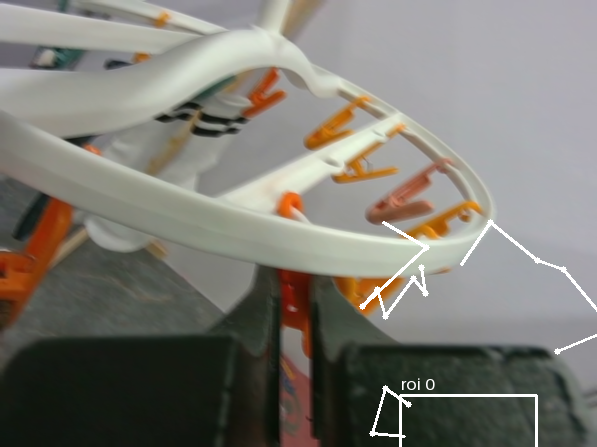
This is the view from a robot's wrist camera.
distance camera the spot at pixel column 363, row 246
Roughly 11.5 centimeters.
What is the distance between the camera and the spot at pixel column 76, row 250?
Looks like 62.2 centimeters.
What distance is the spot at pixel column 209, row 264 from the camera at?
Somewhere near 76.5 centimeters.
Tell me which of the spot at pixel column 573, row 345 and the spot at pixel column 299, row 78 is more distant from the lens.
That's the spot at pixel column 573, row 345.
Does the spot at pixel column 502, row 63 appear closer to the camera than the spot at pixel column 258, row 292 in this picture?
nope
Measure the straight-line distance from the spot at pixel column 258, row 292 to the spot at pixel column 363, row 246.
They're about 3.6 centimeters apart.
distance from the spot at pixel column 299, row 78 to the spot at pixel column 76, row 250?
Roughly 54.7 centimeters in a straight line.
